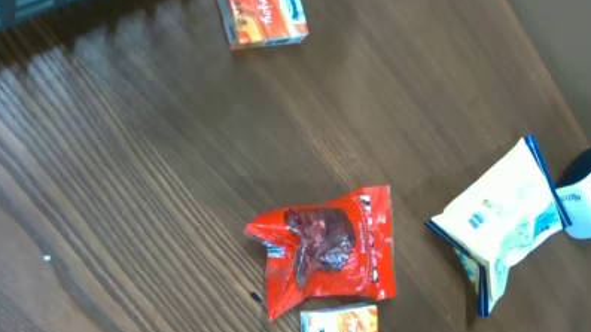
the spot at column 207, row 213 observed depth - 16.9 inches
measured depth of the spot at column 384, row 270 - 18.7 inches
farther from camera (the spot at column 445, row 136 vs the spot at column 250, row 58) - the spot at column 445, row 136
the spot at column 54, row 82 depth value - 15.7 inches
